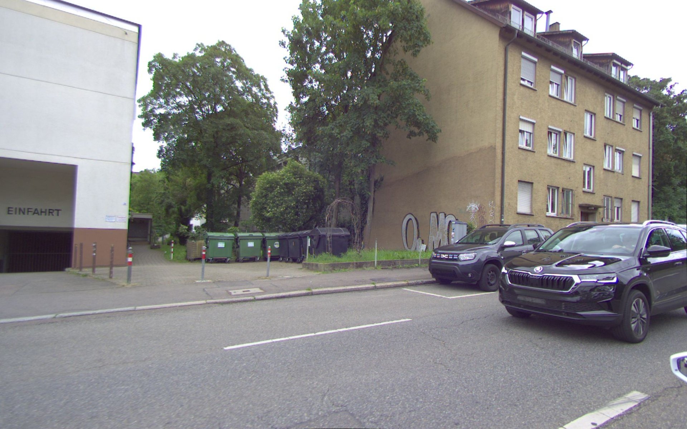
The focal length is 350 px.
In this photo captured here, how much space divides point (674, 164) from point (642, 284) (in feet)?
113

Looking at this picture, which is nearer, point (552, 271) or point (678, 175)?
point (552, 271)

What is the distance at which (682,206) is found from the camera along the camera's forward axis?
28.8m

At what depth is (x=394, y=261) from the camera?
12.6m

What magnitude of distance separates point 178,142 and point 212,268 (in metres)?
18.4

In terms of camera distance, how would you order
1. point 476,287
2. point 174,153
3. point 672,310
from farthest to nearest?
point 174,153 → point 476,287 → point 672,310

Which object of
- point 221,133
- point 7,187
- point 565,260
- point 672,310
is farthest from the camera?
point 221,133

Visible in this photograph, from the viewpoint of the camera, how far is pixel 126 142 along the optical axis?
1512 centimetres

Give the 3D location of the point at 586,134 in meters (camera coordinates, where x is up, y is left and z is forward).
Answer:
(4.42, -13.36, 19.54)

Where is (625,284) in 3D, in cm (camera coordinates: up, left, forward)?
(-85, -365, 461)

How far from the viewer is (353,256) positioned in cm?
1215

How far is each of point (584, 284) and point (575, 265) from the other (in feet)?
0.98

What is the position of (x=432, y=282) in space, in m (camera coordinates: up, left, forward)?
(-1.77, -2.45, 9.98)

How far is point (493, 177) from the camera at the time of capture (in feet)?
50.0

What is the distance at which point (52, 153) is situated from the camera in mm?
13766

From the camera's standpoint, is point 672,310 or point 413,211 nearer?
point 672,310

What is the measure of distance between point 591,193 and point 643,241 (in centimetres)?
1604

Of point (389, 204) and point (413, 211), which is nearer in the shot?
point (413, 211)

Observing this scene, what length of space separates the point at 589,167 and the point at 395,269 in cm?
1469

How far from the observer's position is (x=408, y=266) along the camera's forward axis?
40.2 feet

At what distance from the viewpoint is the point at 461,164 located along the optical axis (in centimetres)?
1671

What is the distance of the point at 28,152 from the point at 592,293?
1797 cm

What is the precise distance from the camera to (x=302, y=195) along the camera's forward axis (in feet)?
73.4
